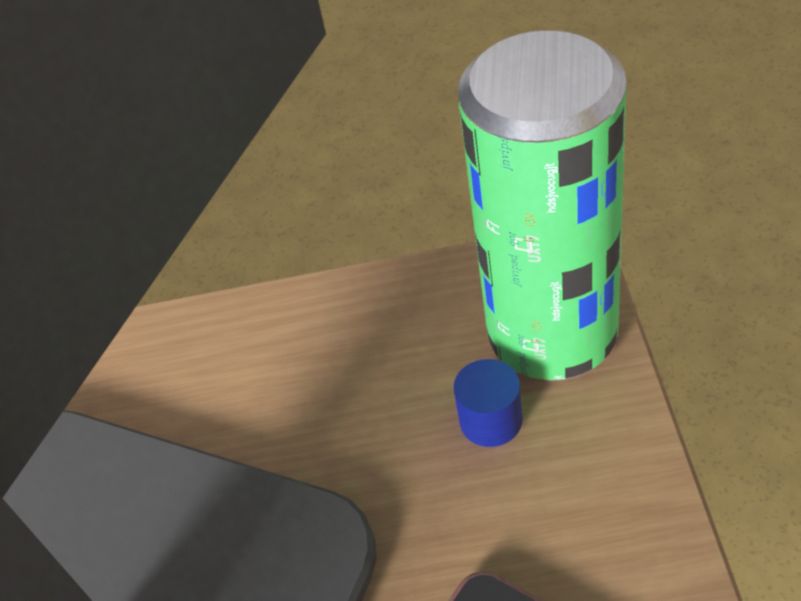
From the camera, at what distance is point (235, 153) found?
1.241 feet

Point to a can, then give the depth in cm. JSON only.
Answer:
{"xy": [546, 198], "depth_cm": 33.3}

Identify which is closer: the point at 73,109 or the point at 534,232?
the point at 73,109

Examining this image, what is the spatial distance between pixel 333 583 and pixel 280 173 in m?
1.571

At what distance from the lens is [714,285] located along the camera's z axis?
158.4cm

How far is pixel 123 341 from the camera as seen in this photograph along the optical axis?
1.509 feet

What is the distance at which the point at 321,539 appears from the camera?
37.3 centimetres

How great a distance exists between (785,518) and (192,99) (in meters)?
1.183

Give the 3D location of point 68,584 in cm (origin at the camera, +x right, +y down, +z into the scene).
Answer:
(-9.4, 8.0, 29.4)

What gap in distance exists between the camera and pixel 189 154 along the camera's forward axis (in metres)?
0.351

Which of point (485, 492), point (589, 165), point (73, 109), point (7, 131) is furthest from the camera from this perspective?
point (485, 492)

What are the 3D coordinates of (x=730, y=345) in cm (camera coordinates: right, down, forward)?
(48.0, 6.5, 151.0)

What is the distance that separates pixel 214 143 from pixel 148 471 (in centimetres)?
13.1

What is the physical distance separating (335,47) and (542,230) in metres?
1.835

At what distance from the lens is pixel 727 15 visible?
1995 millimetres

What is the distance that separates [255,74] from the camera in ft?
1.245

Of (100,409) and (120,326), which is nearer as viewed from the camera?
(120,326)

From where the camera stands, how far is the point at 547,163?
0.321 m
